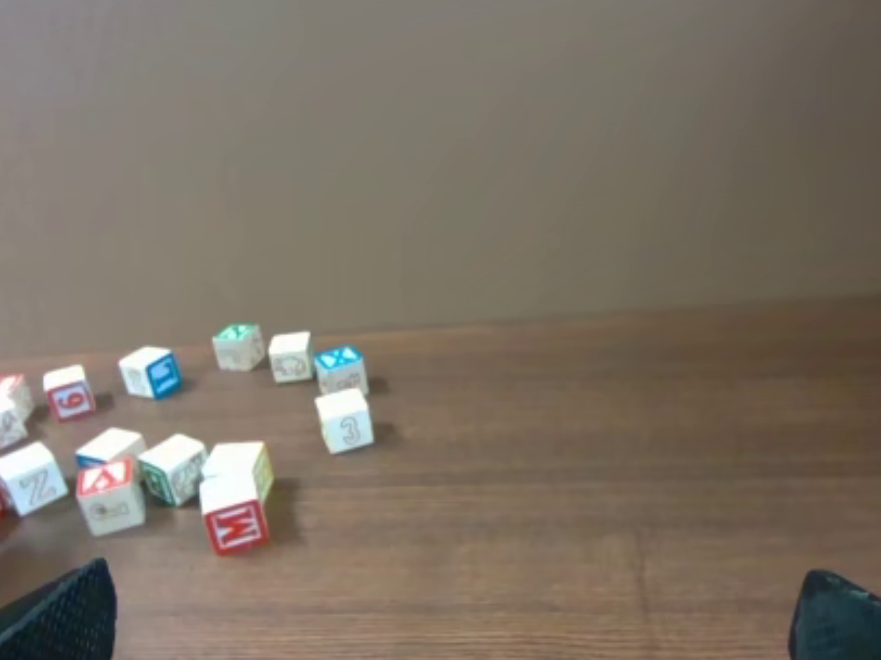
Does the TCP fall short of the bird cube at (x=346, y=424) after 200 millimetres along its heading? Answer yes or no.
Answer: yes
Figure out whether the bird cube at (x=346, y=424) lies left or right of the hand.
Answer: left
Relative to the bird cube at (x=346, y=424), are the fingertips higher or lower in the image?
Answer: lower
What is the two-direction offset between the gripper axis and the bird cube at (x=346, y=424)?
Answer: left by 72 millimetres / down by 166 millimetres
